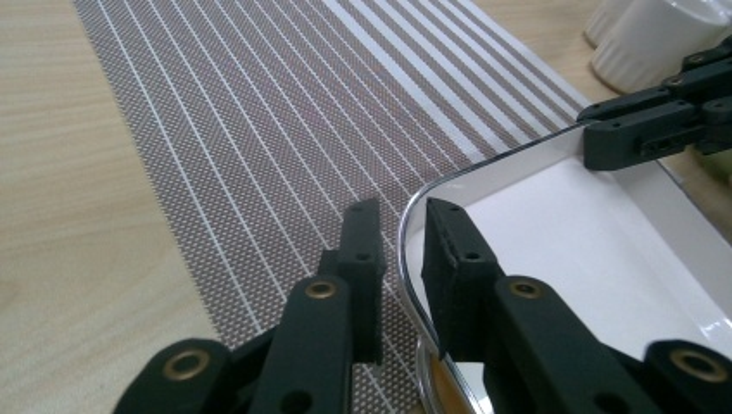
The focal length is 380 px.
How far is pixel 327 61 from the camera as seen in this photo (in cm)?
23.3

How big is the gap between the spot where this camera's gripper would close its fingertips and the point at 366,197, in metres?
0.066

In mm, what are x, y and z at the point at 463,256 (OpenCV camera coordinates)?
(19, 10, 76)

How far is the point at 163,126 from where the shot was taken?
171 millimetres

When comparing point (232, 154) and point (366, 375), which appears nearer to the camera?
point (366, 375)

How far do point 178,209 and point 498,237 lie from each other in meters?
0.131

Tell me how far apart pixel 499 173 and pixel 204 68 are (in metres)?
0.162

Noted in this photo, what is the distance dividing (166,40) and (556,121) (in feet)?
0.828

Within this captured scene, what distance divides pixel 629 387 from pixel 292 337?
46 mm

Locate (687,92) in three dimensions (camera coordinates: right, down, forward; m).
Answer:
(0.149, -0.053, 0.172)

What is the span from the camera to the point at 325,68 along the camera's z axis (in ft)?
0.749

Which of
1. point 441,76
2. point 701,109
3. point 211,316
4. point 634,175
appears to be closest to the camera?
point 211,316

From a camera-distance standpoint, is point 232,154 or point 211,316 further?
point 232,154

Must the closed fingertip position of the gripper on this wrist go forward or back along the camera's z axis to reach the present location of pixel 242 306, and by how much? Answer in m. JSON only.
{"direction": "forward", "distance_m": 0.020}

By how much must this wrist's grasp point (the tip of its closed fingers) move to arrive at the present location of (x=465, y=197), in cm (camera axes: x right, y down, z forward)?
(3.1, -1.1, 4.3)

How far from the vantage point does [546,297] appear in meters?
0.066

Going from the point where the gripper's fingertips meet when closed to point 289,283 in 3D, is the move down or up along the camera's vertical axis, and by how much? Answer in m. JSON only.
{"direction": "down", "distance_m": 0.022}

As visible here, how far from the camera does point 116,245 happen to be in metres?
0.135

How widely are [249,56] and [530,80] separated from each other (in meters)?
0.206

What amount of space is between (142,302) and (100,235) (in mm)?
32

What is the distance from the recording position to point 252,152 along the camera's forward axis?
0.576 ft

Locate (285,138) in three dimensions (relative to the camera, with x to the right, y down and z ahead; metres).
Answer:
(-0.040, -0.034, 0.186)

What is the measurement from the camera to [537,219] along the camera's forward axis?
0.543 feet

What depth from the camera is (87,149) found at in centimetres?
15.5

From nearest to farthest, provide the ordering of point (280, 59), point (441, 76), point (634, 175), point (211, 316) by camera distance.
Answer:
point (211, 316)
point (634, 175)
point (280, 59)
point (441, 76)

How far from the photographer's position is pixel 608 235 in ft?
0.561

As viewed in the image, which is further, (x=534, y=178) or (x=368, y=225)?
(x=534, y=178)
